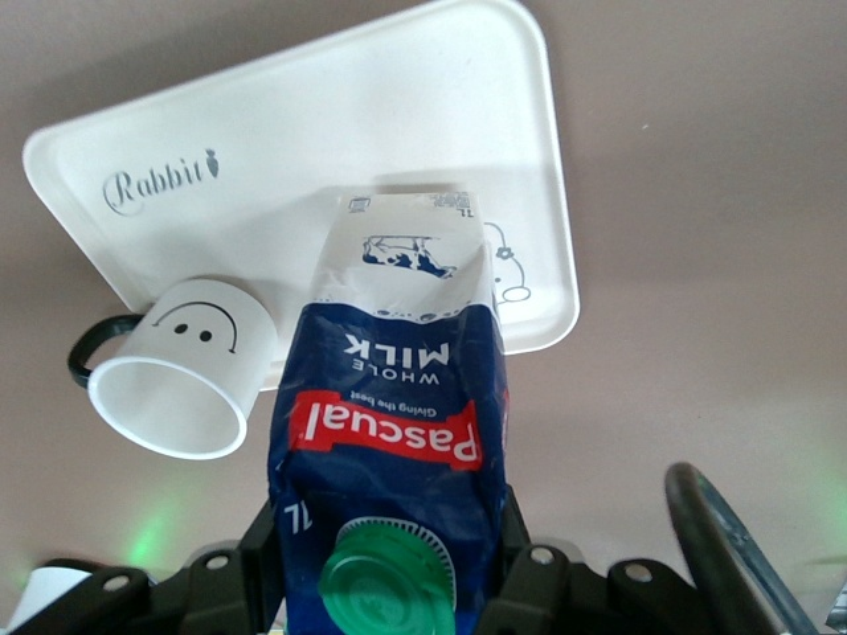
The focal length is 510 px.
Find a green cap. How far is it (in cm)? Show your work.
Position in the image: (384, 589)
Edges: (320, 576), (451, 576)
Span in pixels = 451 - 320 = 131 px
True span ≈ 3.1 cm
Depth = focal length * true span / span in pixels = 510 * 3.1 / 131 = 12.1 cm
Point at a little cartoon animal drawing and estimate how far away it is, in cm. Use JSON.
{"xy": [506, 273], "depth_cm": 33.0}
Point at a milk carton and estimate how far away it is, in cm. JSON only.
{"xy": [389, 437], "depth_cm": 13.8}
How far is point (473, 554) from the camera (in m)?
0.122
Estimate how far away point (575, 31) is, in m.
0.245
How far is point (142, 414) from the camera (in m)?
0.339
